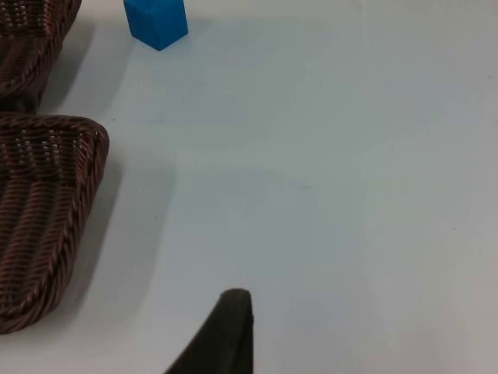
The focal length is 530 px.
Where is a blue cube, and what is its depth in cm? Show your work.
Location: (154, 9)
Endpoints: (130, 30), (183, 2)
Apparent size = sqrt((183 - 130)^2 + (30 - 2)^2) = 60 px
Physical size: about 7.2 cm
Depth = focal length * physical size / apparent size = 530 * 7.2 / 60 = 63.6 cm
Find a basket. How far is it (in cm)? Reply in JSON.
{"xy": [53, 155], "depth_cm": 47.1}
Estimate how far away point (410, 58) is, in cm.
62.0
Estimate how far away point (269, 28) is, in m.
0.659
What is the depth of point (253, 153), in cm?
52.3
